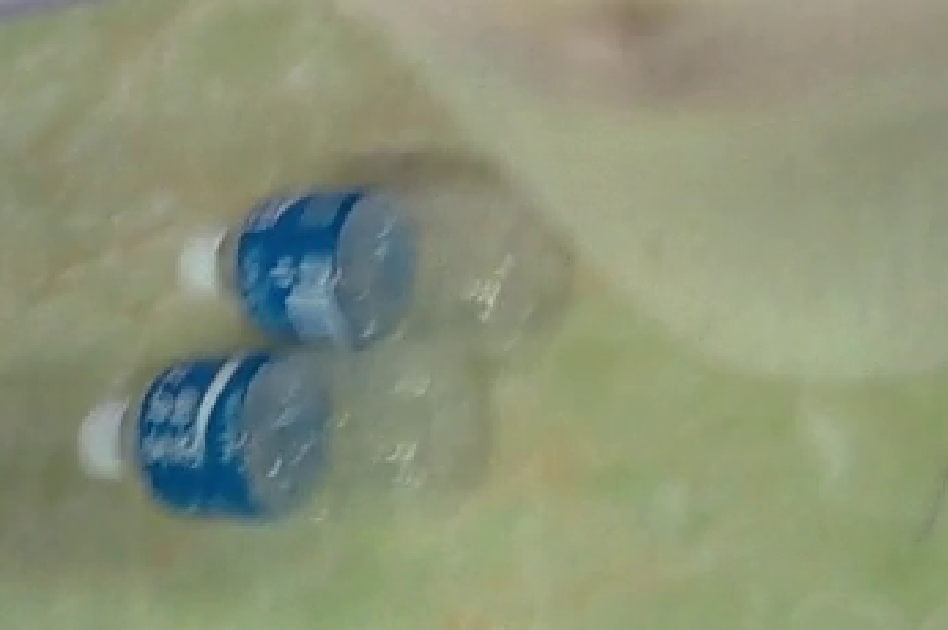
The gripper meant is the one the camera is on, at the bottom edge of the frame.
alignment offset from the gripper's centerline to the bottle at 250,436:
left 8.0cm, down 16.6cm
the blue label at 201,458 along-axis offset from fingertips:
24.3cm
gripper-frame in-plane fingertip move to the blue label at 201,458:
left 9.9cm, down 17.6cm
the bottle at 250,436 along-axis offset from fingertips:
24.3cm
